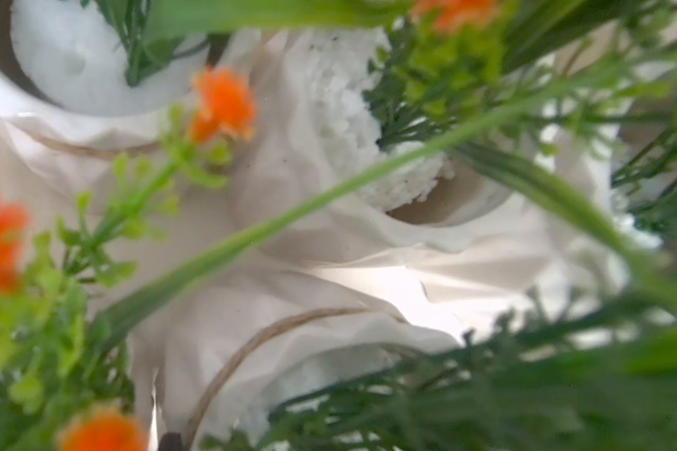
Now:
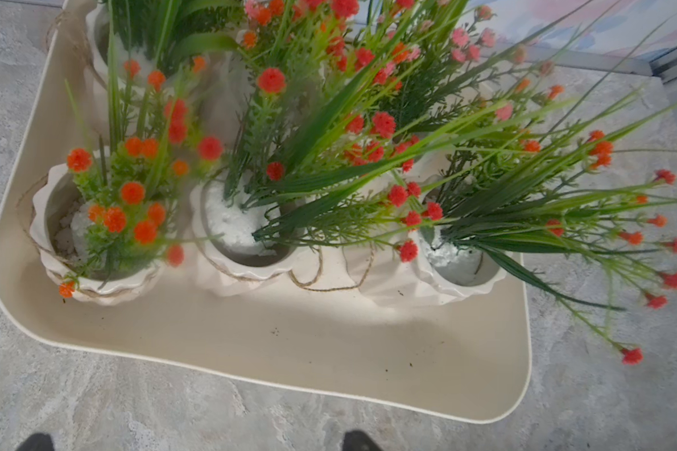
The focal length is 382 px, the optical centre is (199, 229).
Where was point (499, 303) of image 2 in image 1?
out of view
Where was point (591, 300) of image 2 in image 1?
out of view
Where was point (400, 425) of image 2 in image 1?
out of view
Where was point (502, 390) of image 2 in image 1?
out of view
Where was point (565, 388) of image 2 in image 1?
out of view
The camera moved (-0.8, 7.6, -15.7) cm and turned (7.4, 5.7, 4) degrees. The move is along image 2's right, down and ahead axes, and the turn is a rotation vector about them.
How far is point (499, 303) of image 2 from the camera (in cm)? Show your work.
Same point in image 1: out of view, so can't triangulate
Estimated depth ≈ 29.2 cm
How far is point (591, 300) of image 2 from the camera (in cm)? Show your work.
Same point in image 1: out of view, so can't triangulate
Estimated depth ≈ 38.5 cm
